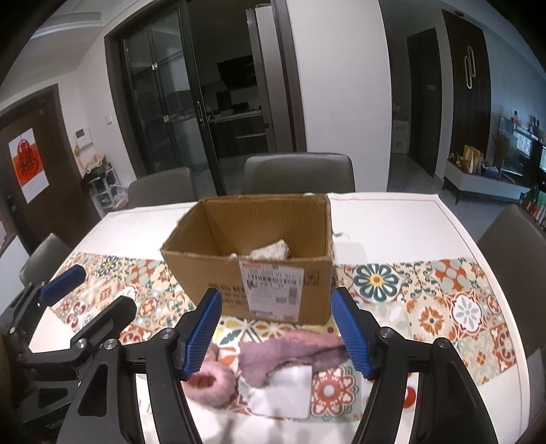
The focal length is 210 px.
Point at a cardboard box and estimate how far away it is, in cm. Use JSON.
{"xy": [218, 227], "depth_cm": 39.7}
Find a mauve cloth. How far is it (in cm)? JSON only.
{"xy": [319, 350], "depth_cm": 24.0}
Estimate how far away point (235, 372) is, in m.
0.258
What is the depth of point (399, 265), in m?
0.367
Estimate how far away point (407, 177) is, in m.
2.196
